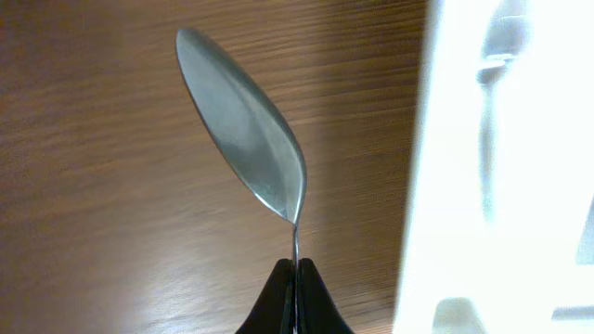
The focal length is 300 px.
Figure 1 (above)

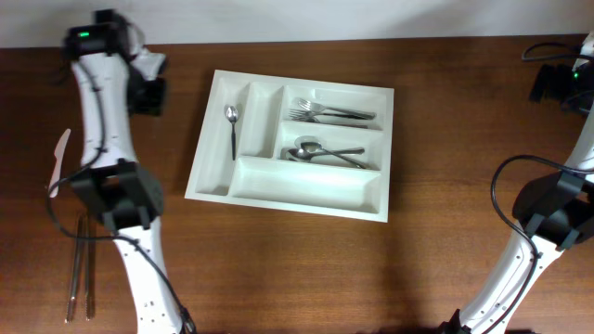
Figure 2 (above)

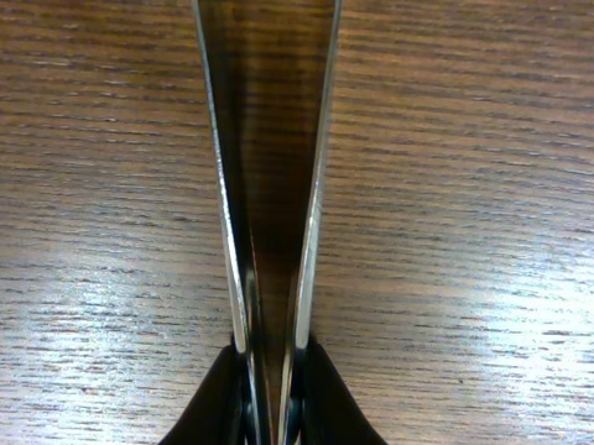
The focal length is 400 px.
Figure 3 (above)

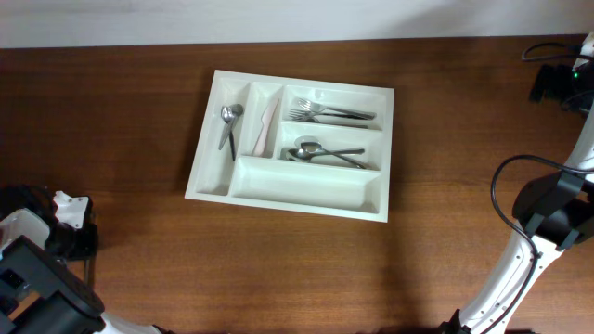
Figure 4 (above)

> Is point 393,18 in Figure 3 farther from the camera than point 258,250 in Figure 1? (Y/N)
N.
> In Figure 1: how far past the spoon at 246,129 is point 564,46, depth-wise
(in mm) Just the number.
80
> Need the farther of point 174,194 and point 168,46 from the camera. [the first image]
point 174,194
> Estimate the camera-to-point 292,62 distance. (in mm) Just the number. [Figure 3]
73
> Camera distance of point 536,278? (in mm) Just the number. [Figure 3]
89
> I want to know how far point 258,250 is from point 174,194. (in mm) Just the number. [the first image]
70
